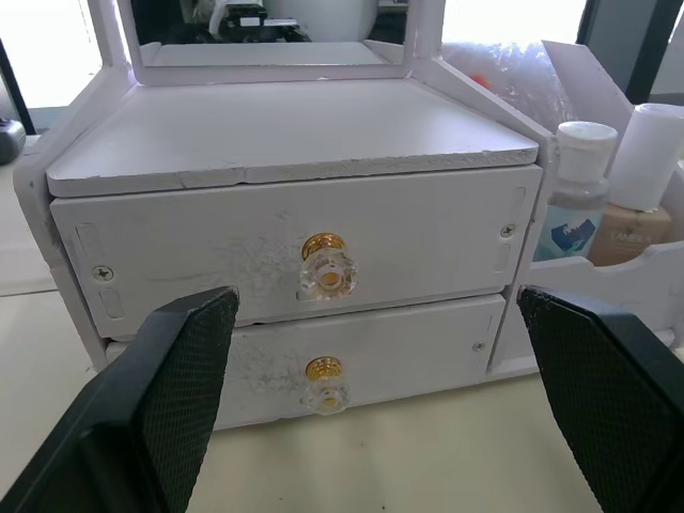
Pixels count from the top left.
**Which is nearer to us in this shot, the top drawer knob @ 328,277 or the white cap @ 644,165?**
top drawer knob

**To grasp the top drawer knob @ 328,277, what opening width is needed? I need it in millimetres.**
17

**Using depth, how far is the top drawer knob @ 328,277 from the white cap @ 644,165? I need it in millimetres.**
160

